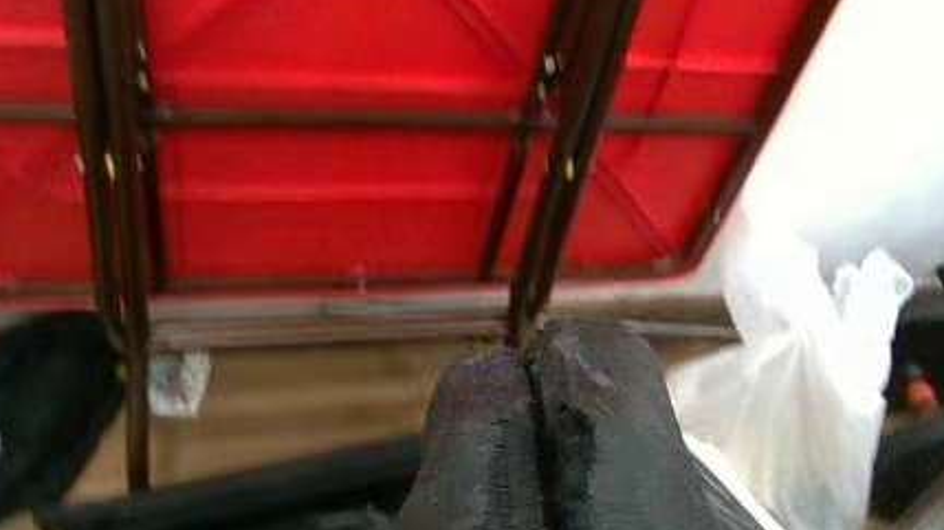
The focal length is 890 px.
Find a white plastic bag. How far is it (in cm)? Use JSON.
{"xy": [788, 401], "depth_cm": 100.6}
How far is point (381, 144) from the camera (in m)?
0.823
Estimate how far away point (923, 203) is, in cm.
122.0
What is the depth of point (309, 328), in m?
0.921
